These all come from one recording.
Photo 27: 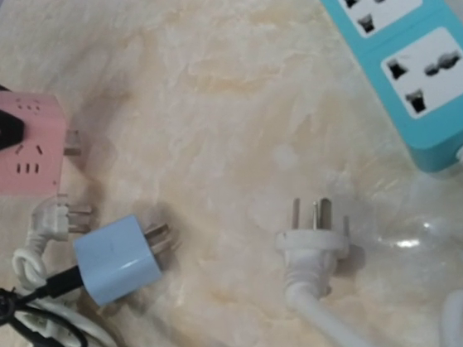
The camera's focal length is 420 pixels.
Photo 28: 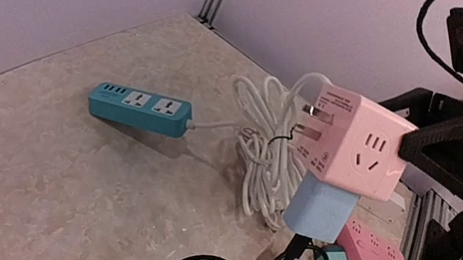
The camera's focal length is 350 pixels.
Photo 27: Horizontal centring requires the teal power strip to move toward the left.
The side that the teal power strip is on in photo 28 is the left.
